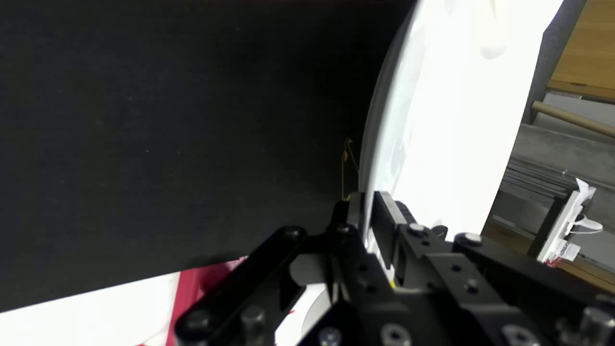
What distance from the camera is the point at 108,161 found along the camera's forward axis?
139 mm

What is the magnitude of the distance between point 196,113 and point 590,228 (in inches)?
78.22

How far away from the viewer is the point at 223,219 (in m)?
0.192

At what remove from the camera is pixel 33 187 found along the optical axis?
0.411 ft

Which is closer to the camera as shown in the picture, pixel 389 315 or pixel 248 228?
pixel 389 315

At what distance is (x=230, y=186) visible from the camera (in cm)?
18.6

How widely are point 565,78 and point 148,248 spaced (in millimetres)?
3820

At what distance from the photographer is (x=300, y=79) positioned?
0.619ft

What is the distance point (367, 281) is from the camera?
0.091m

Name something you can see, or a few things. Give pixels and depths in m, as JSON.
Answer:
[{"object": "black mat", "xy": [168, 144], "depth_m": 0.154}]

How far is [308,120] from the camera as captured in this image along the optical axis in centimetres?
20.5

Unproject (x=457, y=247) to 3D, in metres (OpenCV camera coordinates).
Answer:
(0.056, 0.027, 0.119)

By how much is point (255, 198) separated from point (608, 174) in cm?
312.2

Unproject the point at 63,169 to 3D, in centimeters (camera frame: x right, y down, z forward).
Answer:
(-9.4, -0.1, 13.0)

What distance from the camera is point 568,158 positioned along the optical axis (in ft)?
8.360

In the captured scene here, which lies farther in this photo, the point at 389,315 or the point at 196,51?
the point at 196,51

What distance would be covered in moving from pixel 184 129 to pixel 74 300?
0.095 metres

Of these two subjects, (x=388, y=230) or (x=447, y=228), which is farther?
(x=447, y=228)
